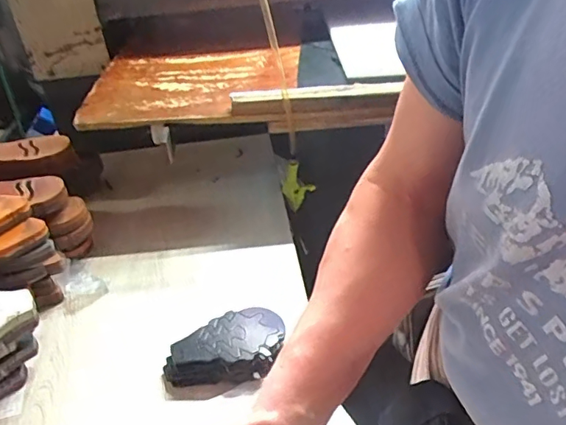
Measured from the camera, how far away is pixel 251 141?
3.739ft

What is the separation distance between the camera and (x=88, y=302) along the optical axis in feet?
2.513

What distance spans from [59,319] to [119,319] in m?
0.087

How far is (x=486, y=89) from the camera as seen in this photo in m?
0.248

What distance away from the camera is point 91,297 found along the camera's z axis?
0.774 metres

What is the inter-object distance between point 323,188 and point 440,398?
0.673m

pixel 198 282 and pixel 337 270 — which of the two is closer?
pixel 337 270

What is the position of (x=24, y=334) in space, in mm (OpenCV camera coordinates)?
(-340, 160, 643)

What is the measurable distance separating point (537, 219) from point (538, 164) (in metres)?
0.024

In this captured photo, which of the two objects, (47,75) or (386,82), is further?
(47,75)

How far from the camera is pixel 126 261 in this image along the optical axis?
831mm

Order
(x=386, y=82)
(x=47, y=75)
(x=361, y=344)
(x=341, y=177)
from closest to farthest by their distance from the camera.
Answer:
1. (x=361, y=344)
2. (x=386, y=82)
3. (x=341, y=177)
4. (x=47, y=75)

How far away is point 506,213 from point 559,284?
1.58 inches

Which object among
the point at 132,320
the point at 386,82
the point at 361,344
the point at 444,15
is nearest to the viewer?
the point at 444,15

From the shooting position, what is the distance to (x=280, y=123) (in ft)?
2.729

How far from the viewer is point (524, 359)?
0.272 metres

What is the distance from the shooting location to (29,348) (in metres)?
0.645

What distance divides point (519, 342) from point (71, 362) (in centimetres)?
60.3

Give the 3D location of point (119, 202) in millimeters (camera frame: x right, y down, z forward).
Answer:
(-326, -19, 978)

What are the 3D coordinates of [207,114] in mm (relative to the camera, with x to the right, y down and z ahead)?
(-127, -164, 826)

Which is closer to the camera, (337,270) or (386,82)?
(337,270)

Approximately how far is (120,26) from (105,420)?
896 millimetres

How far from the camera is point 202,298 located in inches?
30.83
